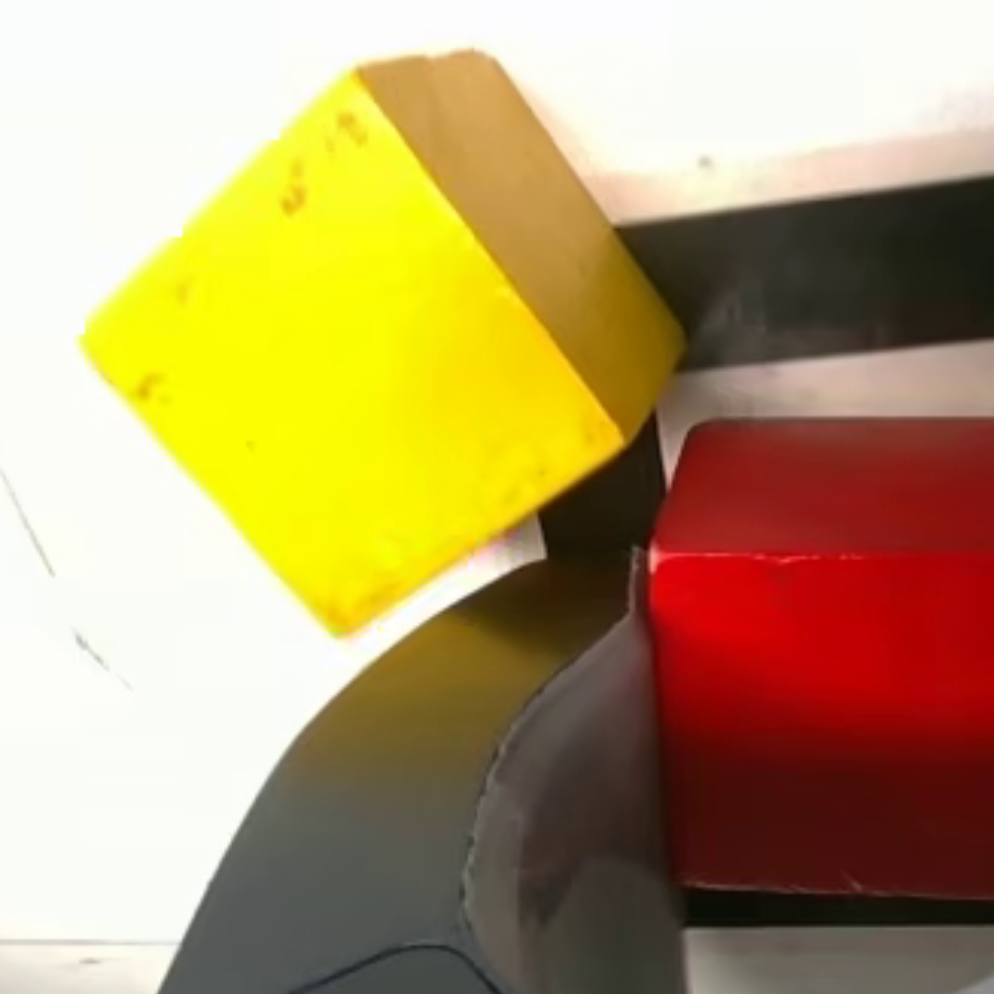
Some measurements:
(1) Is the yellow cube at (402, 338) more than 30 mm wide, edge to edge? Return JSON.
Solution: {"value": true}
(2) From the camera, how far is the yellow cube at (402, 338) (mm)? Return JSON.
Solution: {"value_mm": 109}
(3) Determine the distance from the yellow cube at (402, 338) to the red cube at (861, 582). In mm, please. Return JSON.
Solution: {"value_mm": 47}
